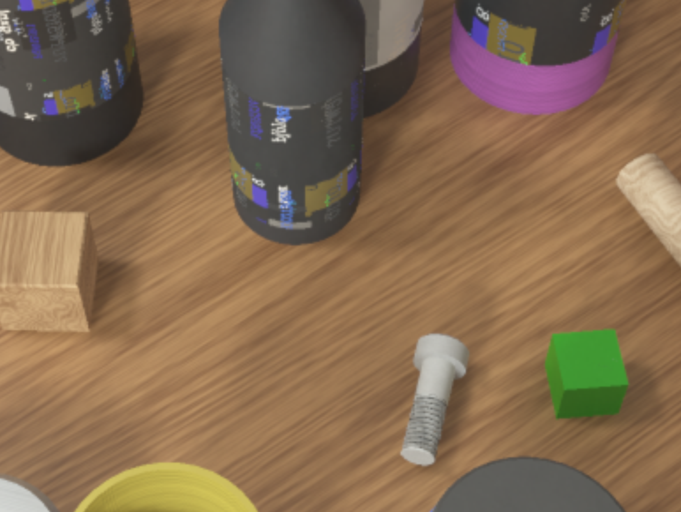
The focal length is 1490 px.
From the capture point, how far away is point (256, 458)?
694mm

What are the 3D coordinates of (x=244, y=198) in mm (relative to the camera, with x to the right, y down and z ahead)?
(-48, -29, 743)

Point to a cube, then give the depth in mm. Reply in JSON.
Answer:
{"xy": [44, 271], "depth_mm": 697}

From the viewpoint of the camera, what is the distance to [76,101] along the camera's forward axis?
0.74 m

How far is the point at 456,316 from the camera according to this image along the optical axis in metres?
0.74

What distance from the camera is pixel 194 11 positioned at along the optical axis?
2.766ft

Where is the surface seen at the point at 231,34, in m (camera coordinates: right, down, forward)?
(-0.048, -0.097, 0.651)

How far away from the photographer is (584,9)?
2.422ft

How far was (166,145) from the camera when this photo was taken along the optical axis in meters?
0.79

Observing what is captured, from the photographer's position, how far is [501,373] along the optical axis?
719 mm

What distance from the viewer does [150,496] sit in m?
0.61
